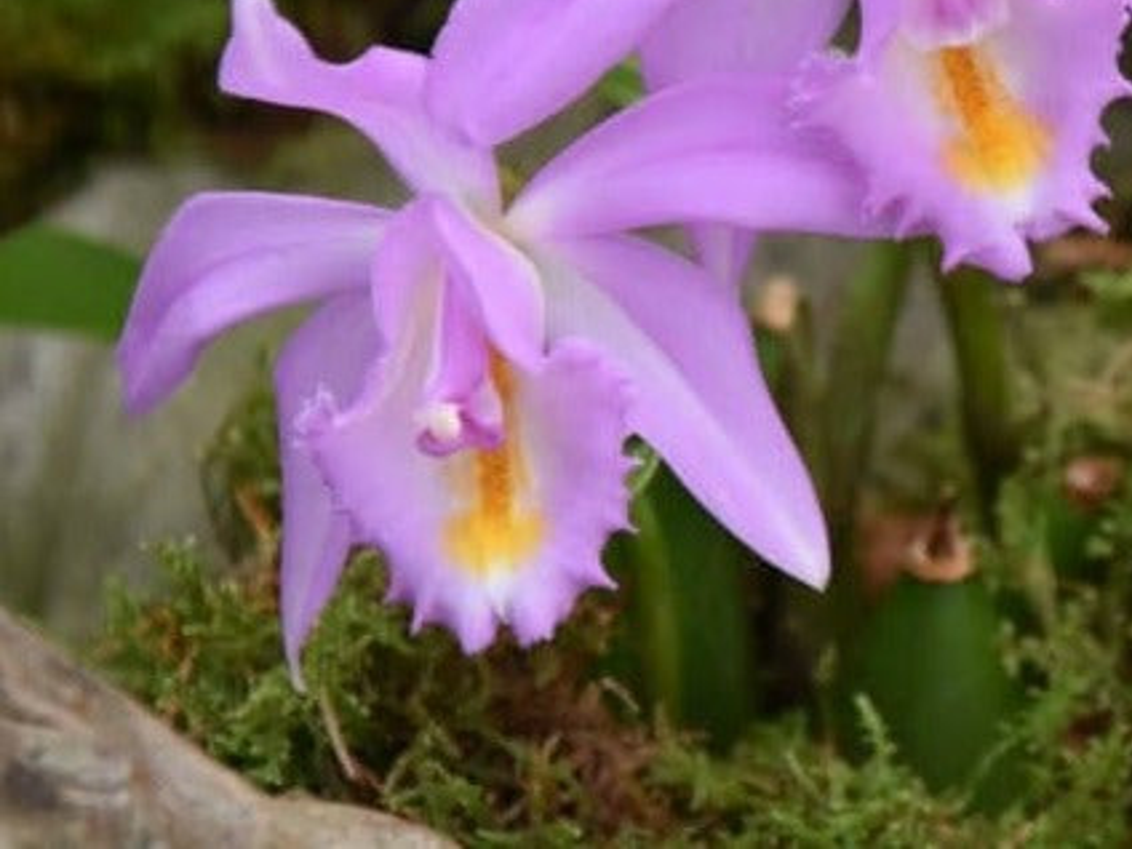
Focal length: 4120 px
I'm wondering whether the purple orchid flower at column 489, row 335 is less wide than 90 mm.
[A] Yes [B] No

A

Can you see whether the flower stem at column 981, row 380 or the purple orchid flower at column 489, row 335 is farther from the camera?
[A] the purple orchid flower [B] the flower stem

B

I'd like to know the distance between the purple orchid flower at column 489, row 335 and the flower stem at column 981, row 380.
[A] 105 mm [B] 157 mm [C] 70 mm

A

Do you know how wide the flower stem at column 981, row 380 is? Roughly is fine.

5 mm

